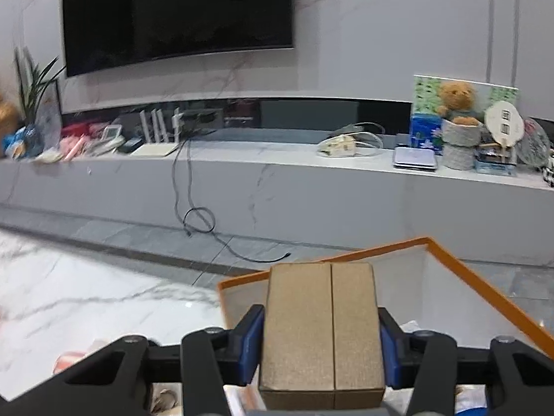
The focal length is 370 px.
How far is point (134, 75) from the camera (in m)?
1.477
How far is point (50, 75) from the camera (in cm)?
152.5
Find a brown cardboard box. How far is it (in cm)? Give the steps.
Position in the image: (322, 346)
Opposite edges: (263, 337), (379, 335)
Size in pixels = sqrt((379 - 263)^2 + (337 - 335)^2) = 116 px
True size: about 3.8 cm
Depth = focal length * true size / size in pixels = 370 * 3.8 / 116 = 12.1 cm
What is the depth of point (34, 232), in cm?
147.9
